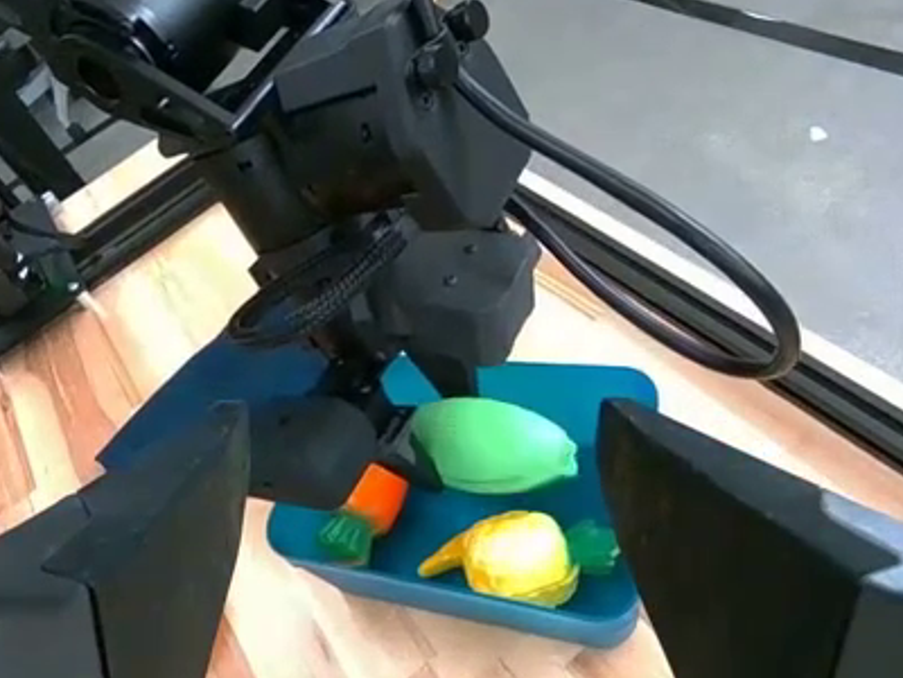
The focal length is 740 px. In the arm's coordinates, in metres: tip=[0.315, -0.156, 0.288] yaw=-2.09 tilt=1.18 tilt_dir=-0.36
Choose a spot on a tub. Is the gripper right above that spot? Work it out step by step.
Tub: pixel (597, 380)
Going straight down, the gripper lands: below the image
Error right in the image ≈ 0.032 m
Error up in the image ≈ 0.177 m
Image right, in the arm's axes = (cos(yaw), sin(yaw)) = (cos(-2.09), sin(-2.09)) = (-0.496, -0.868)
Image up, in the arm's axes = (-sin(yaw), cos(yaw)) = (0.868, -0.496)
Move = error right × image right + error up × image up = 0.032 × (-0.496, -0.868) + 0.177 × (0.868, -0.496) = (0.138, -0.116) m
Target = tip + move = (0.315, -0.156) + (0.138, -0.116) = (0.453, -0.272) m
Length of the move = √(0.138² + (-0.116)²) = 0.180 m
Lined up (within 0.02 m)? 0.180 ≥ 0.02, so no
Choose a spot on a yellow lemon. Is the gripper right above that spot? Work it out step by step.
Yellow lemon: pixel (518, 554)
Going straight down, the gripper lands: below the image
Error right in the image ≈ -0.024 m
Error up in the image ≈ 0.098 m
Image right, in the arm's axes = (cos(yaw), sin(yaw)) = (cos(-2.09), sin(-2.09)) = (-0.496, -0.868)
Image up, in the arm's axes = (-sin(yaw), cos(yaw)) = (0.868, -0.496)
Move = error right × image right + error up × image up = -0.024 × (-0.496, -0.868) + 0.098 × (0.868, -0.496) = (0.097, -0.028) m
Target = tip + move = (0.315, -0.156) + (0.097, -0.028) = (0.412, -0.184) m
Length of the move = √(0.097² + (-0.028)²) = 0.101 m
Lined up (within 0.02 m)? 0.101 ≥ 0.02, so no
